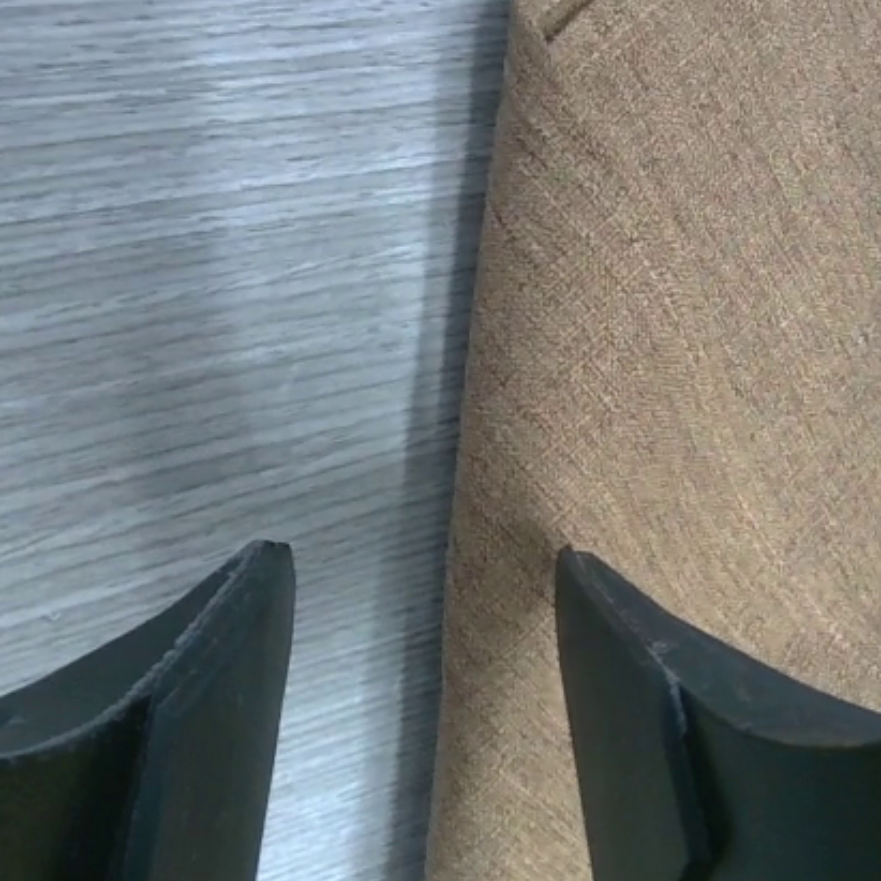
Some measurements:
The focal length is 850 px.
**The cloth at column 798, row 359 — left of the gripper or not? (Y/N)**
N

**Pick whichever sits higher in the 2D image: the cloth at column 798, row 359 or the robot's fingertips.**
the cloth at column 798, row 359

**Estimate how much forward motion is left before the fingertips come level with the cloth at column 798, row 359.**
64 mm

